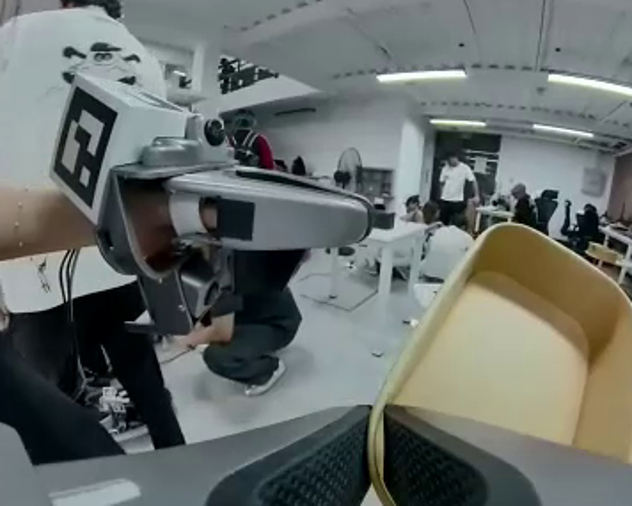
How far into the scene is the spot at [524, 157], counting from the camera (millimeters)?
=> Looks like 5280 mm.
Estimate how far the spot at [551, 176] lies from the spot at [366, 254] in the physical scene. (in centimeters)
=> approx 583.8 cm
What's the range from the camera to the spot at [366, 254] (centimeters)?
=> It's roughly 331.7 cm from the lens.
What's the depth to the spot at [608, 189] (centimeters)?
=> The camera is 421.2 cm from the spot at [608, 189].
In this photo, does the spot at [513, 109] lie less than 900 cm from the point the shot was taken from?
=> Yes.
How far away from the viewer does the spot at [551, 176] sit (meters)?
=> Approximately 5.022 m.
